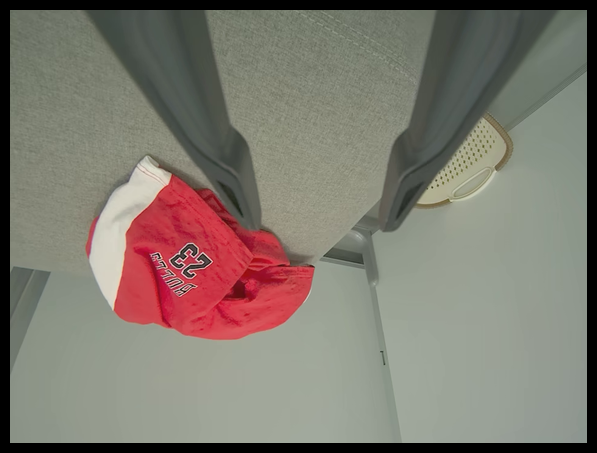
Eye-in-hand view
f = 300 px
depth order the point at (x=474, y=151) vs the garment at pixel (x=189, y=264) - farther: the point at (x=474, y=151)
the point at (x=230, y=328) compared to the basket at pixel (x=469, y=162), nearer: the point at (x=230, y=328)
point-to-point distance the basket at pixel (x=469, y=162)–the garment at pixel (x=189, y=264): 24.4 in
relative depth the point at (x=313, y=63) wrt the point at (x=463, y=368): -12.0 in
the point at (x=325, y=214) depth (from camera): 14.5 in
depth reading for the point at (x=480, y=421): 18.8 in
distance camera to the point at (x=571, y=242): 16.7 in
